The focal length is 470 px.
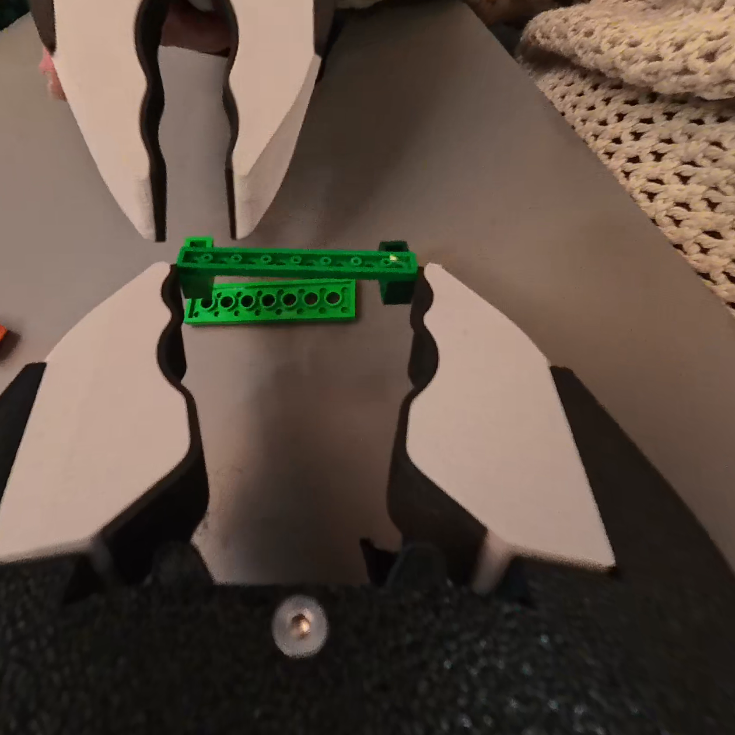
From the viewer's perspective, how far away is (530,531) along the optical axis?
0.07 m

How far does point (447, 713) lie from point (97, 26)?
15.3 cm

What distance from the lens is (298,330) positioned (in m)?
0.17

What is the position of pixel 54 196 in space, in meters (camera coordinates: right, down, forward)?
(-0.155, -0.084, 0.201)

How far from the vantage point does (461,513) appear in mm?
71

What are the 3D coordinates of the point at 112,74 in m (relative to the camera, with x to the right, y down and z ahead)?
(-0.068, -0.078, 0.107)

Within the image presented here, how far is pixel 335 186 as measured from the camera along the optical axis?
0.19 m

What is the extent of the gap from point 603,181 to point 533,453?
14.6 cm

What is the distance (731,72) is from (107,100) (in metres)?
0.17

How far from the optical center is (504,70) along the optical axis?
20.7 cm

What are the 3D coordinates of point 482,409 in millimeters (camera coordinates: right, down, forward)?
(19, 6, 87)

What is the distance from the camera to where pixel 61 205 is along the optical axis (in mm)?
198

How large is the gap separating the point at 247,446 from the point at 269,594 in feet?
0.35

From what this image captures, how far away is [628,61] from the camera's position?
164mm

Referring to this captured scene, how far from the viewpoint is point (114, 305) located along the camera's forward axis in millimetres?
97

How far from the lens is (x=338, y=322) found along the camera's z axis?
0.17 meters
